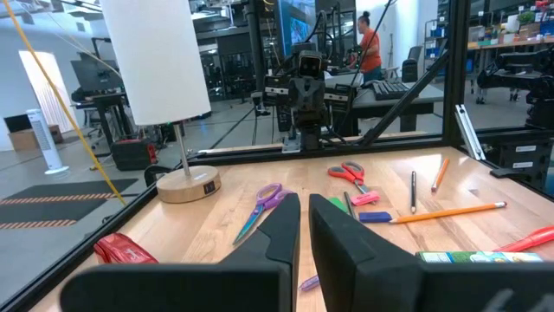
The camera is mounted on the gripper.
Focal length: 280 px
Pushing the pink eraser at (364,198) rightward: does that bring it nearer the image centre?
no

If the blue eraser at (368,217) were moved across to the opposite side of the gripper, which way would it go in the image, left or right?
left

From the camera's view, which side of the purple-teal scissors at (270,196) faces away from the blue eraser at (368,217), right or left, so a sideways reach there won't hit the blue eraser at (368,217)?
left

After a vertical flip of this frame, where would the pink eraser at (364,198) appear: right or left?
right

